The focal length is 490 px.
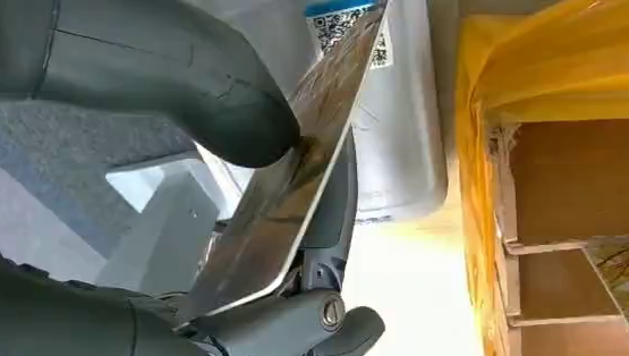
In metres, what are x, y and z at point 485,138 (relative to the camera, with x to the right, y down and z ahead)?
(0.042, -0.010, 0.127)

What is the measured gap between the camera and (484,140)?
0.127 meters

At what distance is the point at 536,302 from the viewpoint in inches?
5.71

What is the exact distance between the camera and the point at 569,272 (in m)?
0.148

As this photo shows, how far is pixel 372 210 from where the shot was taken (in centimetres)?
22.2

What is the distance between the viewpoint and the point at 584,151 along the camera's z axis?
0.477 ft

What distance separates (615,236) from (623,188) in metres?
0.016

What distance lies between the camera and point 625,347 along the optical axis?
20.0 cm

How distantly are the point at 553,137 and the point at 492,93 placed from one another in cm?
3.1

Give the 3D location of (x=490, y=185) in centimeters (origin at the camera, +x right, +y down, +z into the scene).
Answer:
(4.5, 0.2, 13.0)

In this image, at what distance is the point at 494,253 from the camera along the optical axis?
14.5 cm

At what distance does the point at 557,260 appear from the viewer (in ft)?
0.495

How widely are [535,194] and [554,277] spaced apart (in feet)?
0.092
